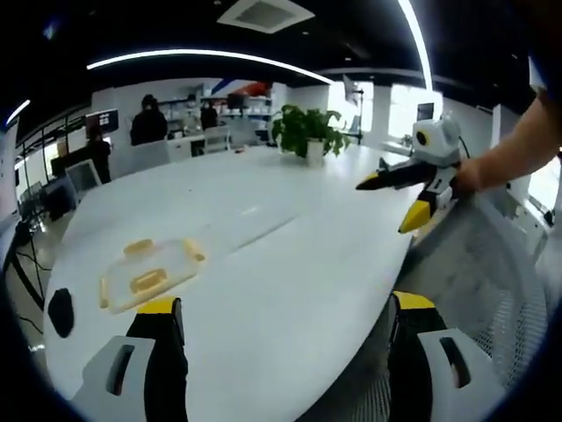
1. How far away from the viewer does the potted green plant seen at (307,133) sit?
(A) 43.9 centimetres (B) 77.1 centimetres (C) 25.0 centimetres
B
2. Work out how far the large white table seen at (290,255) is from the camera's viewpoint.
(A) 74.6 centimetres (B) 117.6 centimetres (C) 30.1 centimetres (D) 47.4 centimetres
C
3. Find the distance between point (290,130) and the camera.
(A) 79.8 centimetres (B) 128.9 centimetres (C) 208.3 centimetres (D) 336.5 centimetres
A
